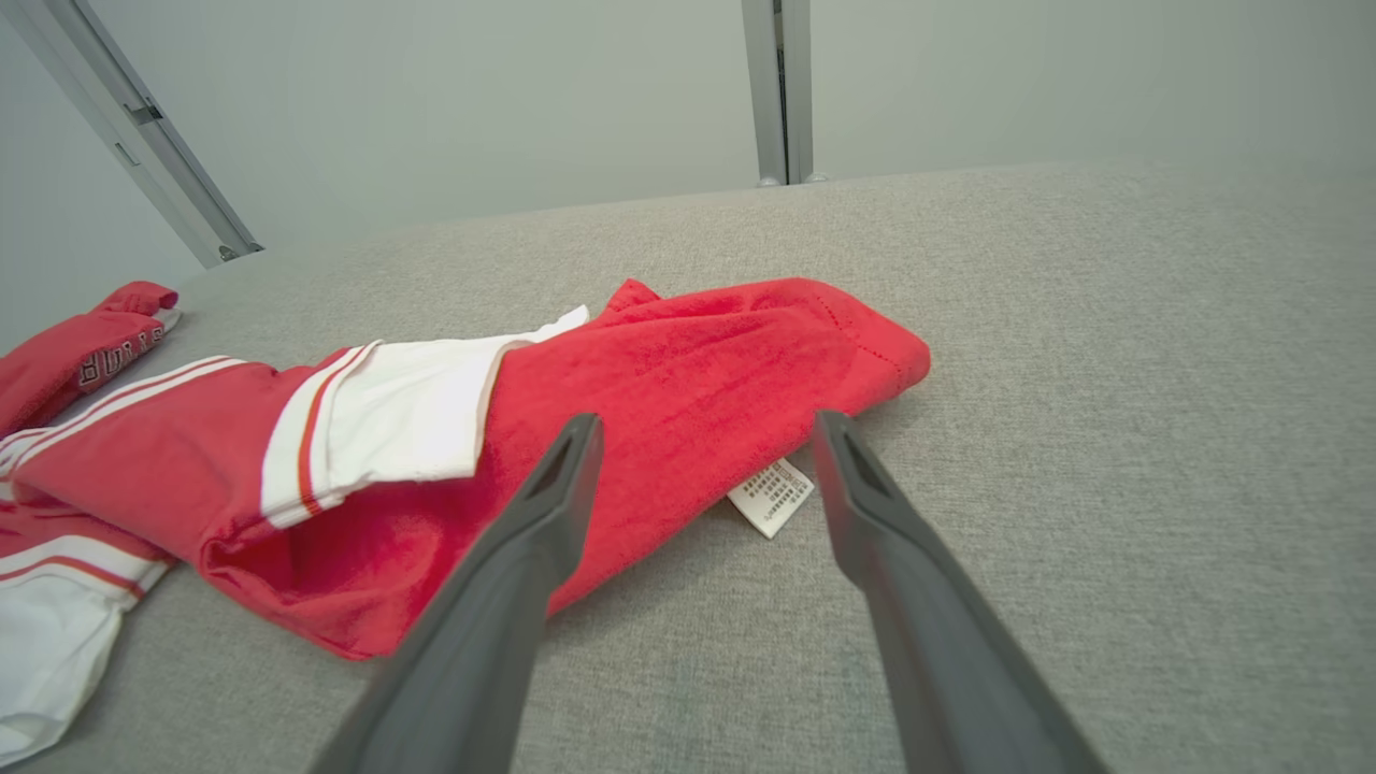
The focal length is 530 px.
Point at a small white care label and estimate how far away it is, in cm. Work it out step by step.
Pixel: (772, 497)
Edge pixels: (746, 519), (797, 468)
Span in pixels = sqrt((797 - 746)**2 + (519 - 468)**2) = 72 px
Real span ~ 2.6 cm
Depth = focal length * real span / span in pixels = 530 * 2.6 / 72 = 19.1 cm
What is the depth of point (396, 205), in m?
0.886
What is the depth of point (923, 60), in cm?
61.7
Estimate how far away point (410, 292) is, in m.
0.355
